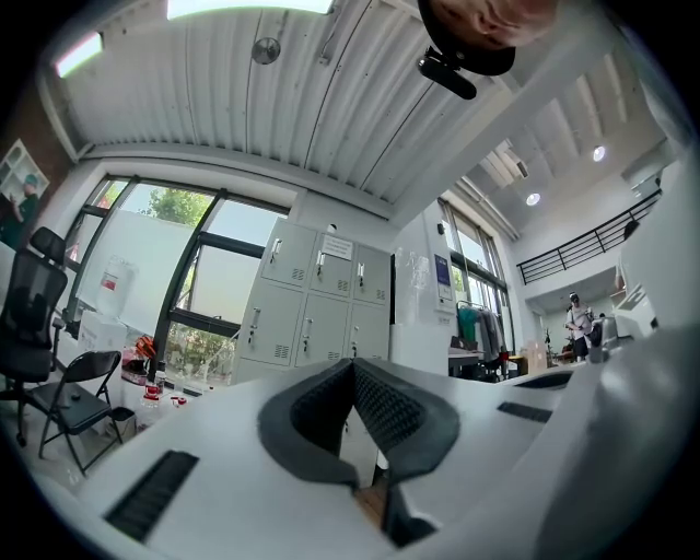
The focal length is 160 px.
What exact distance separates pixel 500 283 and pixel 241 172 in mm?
6024

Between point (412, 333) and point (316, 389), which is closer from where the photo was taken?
point (316, 389)

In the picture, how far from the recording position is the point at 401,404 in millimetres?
62

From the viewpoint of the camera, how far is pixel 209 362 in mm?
1059

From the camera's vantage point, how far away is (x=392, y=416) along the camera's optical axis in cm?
6.6

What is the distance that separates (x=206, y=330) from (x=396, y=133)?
2506 mm

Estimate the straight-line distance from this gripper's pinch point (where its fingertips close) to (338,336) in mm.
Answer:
870

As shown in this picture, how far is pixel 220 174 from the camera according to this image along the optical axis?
1.38 m

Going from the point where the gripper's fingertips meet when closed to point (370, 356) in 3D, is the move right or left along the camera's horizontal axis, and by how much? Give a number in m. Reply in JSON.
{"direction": "right", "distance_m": 0.121}

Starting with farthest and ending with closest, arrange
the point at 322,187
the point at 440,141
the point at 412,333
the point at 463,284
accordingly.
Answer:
1. the point at 463,284
2. the point at 322,187
3. the point at 440,141
4. the point at 412,333

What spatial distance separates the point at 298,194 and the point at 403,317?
5.361ft

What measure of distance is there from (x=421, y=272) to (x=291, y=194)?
160.6 cm

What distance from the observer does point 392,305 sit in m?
1.20

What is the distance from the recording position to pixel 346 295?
1036 millimetres

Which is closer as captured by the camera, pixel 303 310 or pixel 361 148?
pixel 303 310

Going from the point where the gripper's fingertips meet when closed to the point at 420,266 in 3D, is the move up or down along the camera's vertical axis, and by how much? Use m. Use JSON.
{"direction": "up", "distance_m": 0.171}

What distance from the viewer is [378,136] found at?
1283mm

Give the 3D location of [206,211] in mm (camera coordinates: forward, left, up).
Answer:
(1412, 1586, 750)

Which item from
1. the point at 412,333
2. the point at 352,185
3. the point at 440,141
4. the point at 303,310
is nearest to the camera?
the point at 303,310

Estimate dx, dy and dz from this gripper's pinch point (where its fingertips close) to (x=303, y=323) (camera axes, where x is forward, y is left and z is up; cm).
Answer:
(77.0, 26.2, -19.1)

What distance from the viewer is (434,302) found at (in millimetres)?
1936

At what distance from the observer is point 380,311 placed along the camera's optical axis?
109.6cm

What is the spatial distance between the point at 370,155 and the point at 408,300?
1507 mm

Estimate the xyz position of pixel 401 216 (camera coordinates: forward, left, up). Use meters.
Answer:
(1.918, -0.650, 0.784)

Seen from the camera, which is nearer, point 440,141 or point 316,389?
point 316,389

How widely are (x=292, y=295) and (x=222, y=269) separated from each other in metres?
1.10

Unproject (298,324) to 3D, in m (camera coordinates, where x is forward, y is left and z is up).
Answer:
(0.865, 0.281, -0.248)
